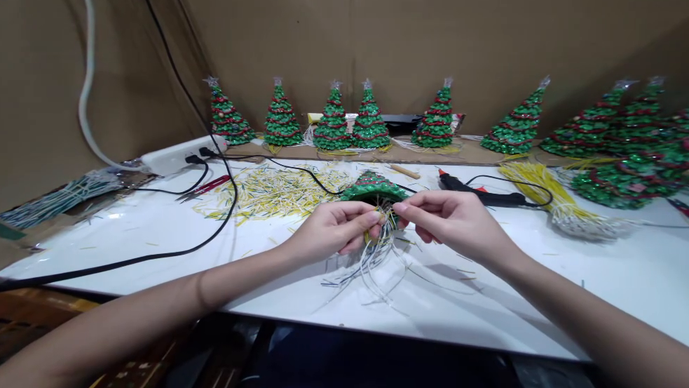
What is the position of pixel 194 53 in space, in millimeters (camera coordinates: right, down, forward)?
(-343, -426, 467)

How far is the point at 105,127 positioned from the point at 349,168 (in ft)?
1.421

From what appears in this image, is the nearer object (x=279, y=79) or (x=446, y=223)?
(x=446, y=223)

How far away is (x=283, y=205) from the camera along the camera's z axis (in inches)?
14.52

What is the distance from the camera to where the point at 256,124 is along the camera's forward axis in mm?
610

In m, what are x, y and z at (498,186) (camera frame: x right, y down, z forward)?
(0.289, -0.020, 0.417)

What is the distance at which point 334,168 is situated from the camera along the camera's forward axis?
47.9 cm

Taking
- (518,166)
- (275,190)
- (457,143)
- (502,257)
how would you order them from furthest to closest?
1. (457,143)
2. (518,166)
3. (275,190)
4. (502,257)

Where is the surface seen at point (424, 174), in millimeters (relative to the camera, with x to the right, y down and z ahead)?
(167, -55, 458)

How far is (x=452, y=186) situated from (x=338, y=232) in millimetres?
263

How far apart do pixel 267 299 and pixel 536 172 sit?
523 mm

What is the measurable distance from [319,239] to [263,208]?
0.617ft

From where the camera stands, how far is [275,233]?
32.6 centimetres

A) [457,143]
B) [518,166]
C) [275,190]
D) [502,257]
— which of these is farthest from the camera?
[457,143]

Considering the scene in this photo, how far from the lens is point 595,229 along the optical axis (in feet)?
0.950

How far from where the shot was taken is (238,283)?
214 mm

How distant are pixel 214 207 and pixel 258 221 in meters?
0.095

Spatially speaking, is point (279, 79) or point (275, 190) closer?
point (275, 190)

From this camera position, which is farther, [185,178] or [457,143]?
[457,143]

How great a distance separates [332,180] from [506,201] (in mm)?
304

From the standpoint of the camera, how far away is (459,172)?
0.462 meters

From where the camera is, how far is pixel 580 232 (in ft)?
0.976

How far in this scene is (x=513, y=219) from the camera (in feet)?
1.151
